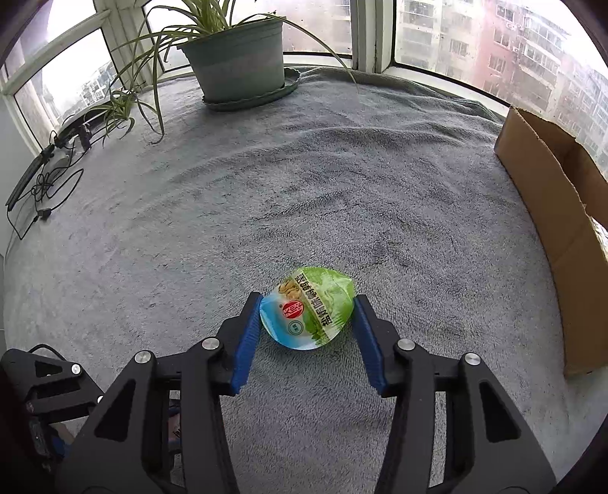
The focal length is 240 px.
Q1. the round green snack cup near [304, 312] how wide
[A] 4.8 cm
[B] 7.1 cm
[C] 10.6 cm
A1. A

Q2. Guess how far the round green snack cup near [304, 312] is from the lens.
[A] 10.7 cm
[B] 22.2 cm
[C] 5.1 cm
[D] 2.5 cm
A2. A

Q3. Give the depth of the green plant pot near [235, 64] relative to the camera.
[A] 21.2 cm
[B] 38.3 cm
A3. A

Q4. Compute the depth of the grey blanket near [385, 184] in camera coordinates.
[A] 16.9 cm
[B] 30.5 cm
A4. A

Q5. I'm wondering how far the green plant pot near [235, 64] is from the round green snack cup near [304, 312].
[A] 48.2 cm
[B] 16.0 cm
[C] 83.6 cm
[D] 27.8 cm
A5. D

